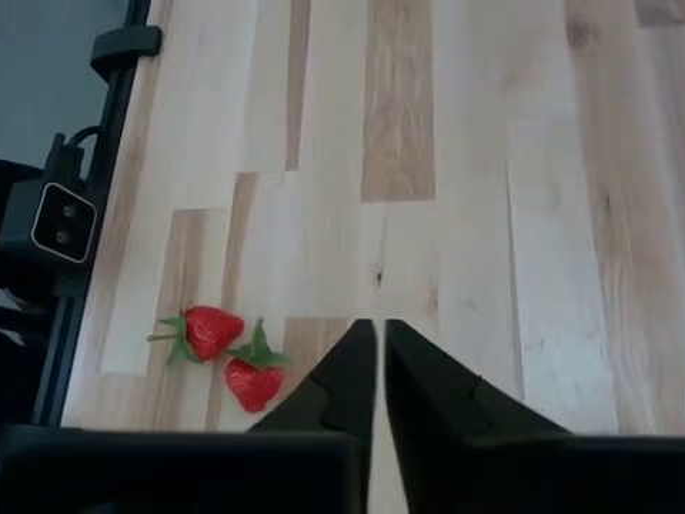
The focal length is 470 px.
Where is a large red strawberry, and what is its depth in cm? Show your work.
Position in the image: (207, 327)
Opposite edges: (187, 310), (208, 359)
Span in the image = √((208 - 187)² + (359 - 310)²) = 53 px
True span ≈ 3.0 cm
Depth = focal length · true span / span in the image = 470 · 3.0 / 53 = 26.6 cm
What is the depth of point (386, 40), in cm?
33.2
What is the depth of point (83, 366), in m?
0.297
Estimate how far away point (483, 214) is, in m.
0.278
